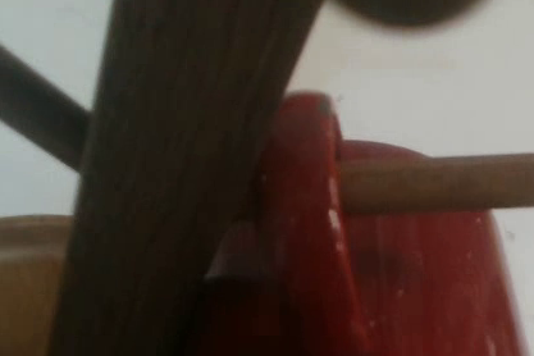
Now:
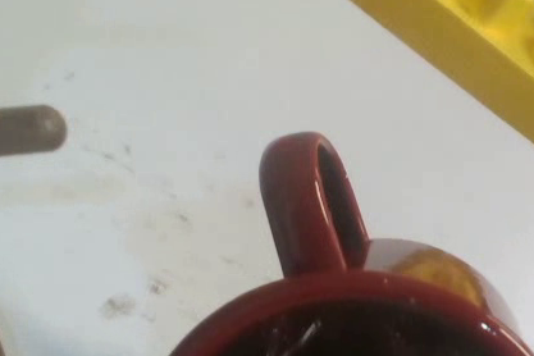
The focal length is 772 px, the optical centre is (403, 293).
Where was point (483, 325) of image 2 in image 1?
moved
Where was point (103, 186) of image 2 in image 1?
hidden
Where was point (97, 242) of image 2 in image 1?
hidden
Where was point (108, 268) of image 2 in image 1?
hidden
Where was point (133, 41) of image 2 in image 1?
[392, 60]
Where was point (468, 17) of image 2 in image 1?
out of view
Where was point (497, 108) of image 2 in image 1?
out of view
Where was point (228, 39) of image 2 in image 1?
[476, 58]
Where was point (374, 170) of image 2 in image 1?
out of view
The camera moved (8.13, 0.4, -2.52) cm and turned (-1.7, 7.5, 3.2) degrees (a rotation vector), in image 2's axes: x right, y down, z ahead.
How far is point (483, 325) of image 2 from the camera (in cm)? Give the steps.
Same point in image 1: it moved, so can't triangulate
Estimated depth ≈ 14.7 cm
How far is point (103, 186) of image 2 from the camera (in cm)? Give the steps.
Same point in image 1: hidden, so can't triangulate
Estimated depth ≈ 36.7 cm
